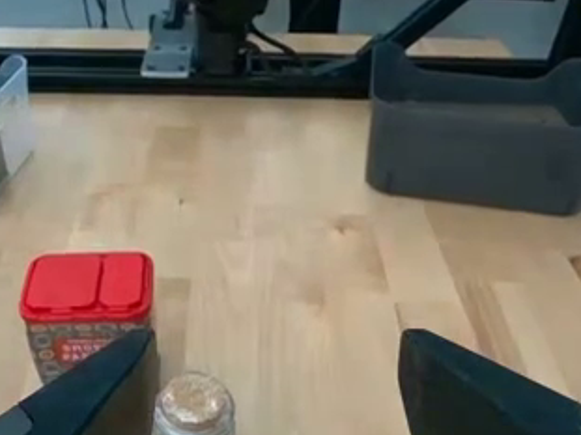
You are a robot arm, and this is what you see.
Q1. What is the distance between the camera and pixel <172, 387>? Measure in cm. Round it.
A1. Its depth is about 28 cm.

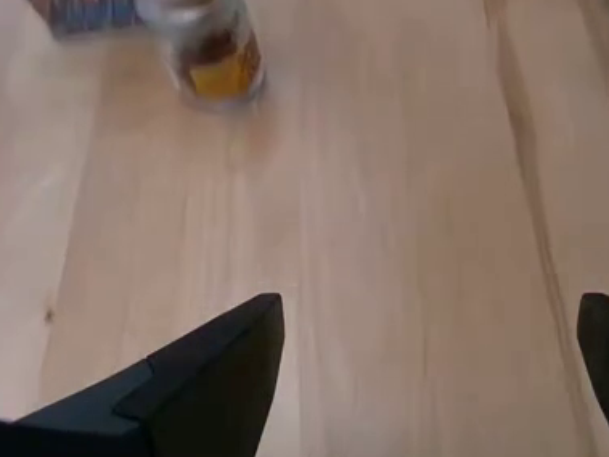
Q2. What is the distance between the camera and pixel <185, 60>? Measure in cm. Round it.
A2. Its depth is about 22 cm.

